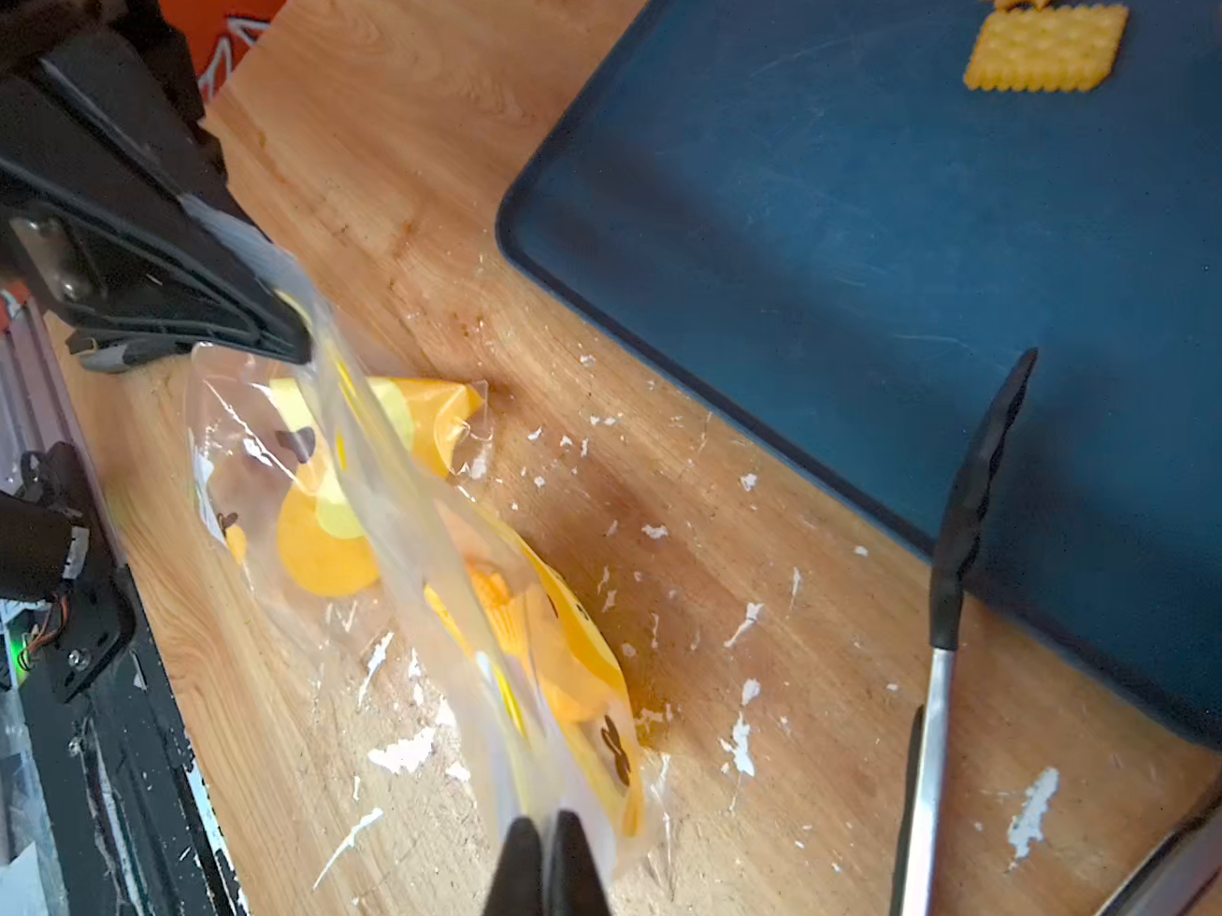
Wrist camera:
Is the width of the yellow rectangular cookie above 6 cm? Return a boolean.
false
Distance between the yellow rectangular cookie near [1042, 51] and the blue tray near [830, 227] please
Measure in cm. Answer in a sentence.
It's about 9.6 cm.
